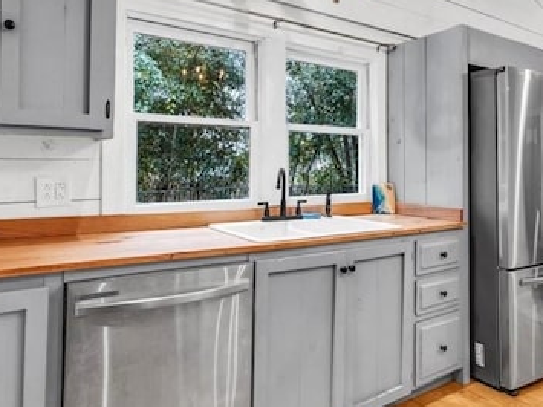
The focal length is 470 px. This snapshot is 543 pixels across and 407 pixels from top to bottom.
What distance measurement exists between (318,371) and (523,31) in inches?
139

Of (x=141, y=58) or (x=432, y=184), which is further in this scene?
(x=432, y=184)

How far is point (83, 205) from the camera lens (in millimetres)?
2121

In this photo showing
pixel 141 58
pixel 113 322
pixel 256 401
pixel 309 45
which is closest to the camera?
pixel 113 322

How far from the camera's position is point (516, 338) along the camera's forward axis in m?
2.49

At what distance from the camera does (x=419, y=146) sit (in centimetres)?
283

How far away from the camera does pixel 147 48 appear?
232 cm

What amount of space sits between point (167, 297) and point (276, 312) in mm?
473

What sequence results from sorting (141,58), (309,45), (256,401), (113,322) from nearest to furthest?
1. (113,322)
2. (256,401)
3. (141,58)
4. (309,45)

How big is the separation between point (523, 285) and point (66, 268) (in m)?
2.25

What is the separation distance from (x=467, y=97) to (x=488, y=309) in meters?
1.20

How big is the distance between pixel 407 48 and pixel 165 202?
1.79m

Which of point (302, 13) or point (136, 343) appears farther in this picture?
point (302, 13)

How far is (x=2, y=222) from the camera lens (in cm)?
194

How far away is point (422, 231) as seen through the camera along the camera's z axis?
2368 millimetres

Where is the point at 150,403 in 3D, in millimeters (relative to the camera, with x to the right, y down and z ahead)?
(-399, 665, 1676)

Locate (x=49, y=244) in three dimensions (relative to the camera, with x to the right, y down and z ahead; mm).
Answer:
(-833, 145, 1864)

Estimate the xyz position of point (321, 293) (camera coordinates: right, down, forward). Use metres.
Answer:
(0.22, 0.38, 2.02)

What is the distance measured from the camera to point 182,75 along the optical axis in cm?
244

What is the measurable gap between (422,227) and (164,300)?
4.47ft

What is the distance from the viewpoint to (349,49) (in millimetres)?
2879

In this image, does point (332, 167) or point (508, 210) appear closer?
point (508, 210)

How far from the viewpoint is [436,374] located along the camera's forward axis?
8.26ft
